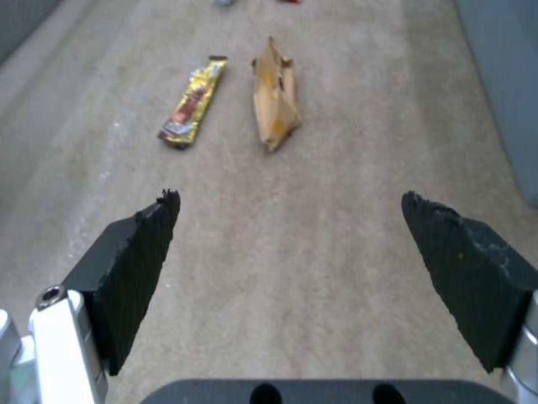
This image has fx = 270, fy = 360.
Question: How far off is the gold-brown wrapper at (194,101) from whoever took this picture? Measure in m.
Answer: 0.591 m

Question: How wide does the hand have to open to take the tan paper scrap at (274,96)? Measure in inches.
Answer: 3.6 in

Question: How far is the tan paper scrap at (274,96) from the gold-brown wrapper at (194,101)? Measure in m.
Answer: 0.206 m

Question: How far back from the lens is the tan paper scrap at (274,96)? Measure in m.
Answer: 0.482 m

